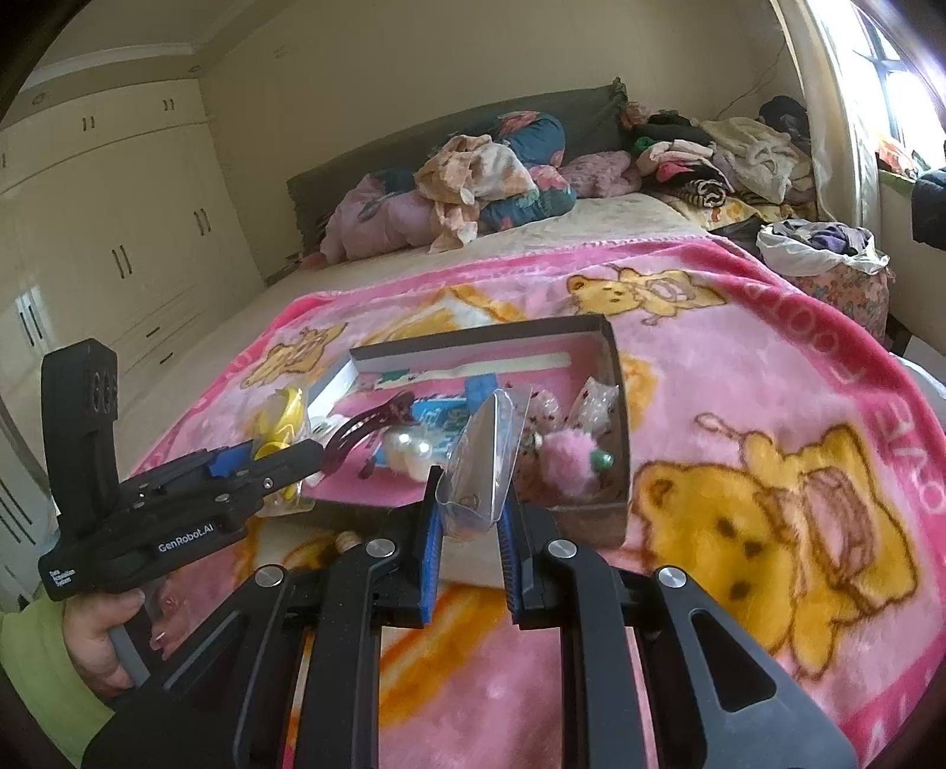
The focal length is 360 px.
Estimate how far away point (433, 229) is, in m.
1.164
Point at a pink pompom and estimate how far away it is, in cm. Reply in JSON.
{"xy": [566, 449], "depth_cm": 18.4}
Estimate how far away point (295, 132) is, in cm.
188.0
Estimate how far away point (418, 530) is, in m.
0.085
